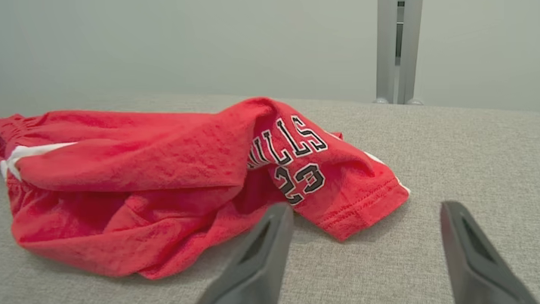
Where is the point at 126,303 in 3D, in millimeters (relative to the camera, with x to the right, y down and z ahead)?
(-82, 88, 230)

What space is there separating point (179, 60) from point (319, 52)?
0.306 meters

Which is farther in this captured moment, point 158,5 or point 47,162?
point 158,5

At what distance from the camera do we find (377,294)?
0.661 feet

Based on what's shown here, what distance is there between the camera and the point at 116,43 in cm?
89.4

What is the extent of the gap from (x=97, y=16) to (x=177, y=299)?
31.47 inches

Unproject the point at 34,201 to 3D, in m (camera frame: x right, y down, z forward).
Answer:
(-0.157, 0.035, 0.286)

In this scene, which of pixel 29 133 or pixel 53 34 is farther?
pixel 53 34

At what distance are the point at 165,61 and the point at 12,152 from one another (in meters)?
0.607

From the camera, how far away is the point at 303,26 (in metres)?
0.738

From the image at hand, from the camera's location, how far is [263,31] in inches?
30.29

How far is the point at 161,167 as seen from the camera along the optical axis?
223 mm

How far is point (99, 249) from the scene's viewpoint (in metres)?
0.235

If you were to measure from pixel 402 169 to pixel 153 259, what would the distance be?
0.197 m

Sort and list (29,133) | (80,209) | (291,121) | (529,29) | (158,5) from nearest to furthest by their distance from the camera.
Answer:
(291,121) → (80,209) → (29,133) → (529,29) → (158,5)

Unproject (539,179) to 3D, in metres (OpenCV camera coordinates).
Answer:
(0.220, 0.021, 0.266)

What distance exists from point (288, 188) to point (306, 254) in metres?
0.045

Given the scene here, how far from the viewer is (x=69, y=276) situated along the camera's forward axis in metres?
0.256

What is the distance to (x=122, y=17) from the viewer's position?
2.810 feet

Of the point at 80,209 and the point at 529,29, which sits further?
the point at 529,29

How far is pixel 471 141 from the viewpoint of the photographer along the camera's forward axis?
1.084 ft

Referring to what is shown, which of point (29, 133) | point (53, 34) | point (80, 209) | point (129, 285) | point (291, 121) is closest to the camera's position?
point (291, 121)
